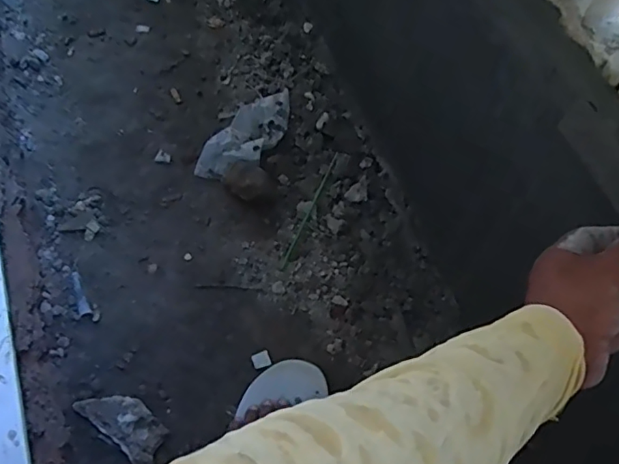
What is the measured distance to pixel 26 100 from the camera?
93.9cm

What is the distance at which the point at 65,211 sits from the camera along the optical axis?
0.842m

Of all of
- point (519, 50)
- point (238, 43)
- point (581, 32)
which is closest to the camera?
point (581, 32)

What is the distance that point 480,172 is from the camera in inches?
24.10

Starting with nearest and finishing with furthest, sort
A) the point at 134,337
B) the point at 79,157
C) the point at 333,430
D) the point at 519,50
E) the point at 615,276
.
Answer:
the point at 333,430
the point at 615,276
the point at 519,50
the point at 134,337
the point at 79,157

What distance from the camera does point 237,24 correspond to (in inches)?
40.15

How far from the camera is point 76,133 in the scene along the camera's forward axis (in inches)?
35.60

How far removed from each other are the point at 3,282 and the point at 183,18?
66.0 cm

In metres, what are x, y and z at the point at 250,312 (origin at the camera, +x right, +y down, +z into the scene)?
(-0.087, 0.118, 0.773)

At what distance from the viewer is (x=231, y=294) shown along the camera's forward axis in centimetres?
77.7

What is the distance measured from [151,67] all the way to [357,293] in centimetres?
57.6

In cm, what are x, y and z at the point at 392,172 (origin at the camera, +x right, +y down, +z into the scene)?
(13.4, -9.5, 85.3)

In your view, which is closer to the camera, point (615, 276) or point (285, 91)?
point (615, 276)

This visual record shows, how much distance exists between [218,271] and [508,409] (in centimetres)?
57.2

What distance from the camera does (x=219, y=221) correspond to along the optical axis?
84.2 centimetres

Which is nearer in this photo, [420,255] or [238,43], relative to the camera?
[420,255]

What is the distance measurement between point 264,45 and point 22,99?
0.452 m

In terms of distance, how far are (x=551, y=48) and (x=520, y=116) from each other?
0.074m

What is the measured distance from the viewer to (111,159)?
885mm

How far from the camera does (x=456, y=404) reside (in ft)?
0.838

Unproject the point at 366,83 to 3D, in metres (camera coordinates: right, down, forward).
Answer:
(0.093, -0.245, 0.870)

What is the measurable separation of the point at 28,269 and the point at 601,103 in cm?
69.7

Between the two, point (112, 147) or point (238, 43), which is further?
point (238, 43)
